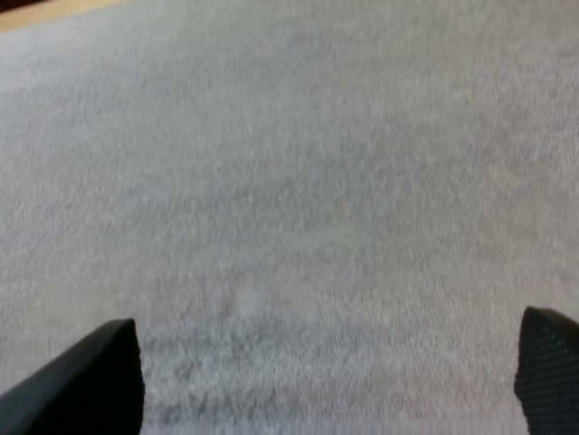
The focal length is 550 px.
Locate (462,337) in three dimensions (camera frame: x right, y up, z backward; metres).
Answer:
(0.075, -0.050, -0.250)

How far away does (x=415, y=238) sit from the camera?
0.287 meters

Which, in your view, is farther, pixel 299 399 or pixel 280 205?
pixel 280 205

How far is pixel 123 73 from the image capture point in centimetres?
45.6

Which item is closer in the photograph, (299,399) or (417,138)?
(299,399)

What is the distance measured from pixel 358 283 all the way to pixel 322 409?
0.214 feet

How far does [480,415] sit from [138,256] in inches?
8.29

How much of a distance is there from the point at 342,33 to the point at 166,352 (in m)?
0.257

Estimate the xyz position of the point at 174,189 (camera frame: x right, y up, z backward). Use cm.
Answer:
(-8.0, 2.4, -36.0)

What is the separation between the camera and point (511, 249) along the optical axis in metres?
0.268

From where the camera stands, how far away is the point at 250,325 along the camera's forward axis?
0.935ft

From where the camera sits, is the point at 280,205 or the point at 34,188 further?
the point at 34,188

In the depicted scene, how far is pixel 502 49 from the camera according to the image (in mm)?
348

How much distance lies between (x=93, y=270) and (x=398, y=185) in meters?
0.190

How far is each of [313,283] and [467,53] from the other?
0.185 meters

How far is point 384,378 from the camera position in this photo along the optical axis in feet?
0.818

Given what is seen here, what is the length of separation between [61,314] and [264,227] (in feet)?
0.422

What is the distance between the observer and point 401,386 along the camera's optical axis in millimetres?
245

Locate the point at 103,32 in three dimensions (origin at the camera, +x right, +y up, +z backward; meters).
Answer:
(-0.175, 0.176, -0.506)

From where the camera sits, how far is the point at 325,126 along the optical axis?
35.3 centimetres

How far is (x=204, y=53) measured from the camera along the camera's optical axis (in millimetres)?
440

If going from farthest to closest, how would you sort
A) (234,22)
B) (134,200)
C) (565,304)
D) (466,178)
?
(234,22) → (134,200) → (466,178) → (565,304)

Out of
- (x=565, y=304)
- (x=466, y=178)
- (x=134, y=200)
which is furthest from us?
(x=134, y=200)
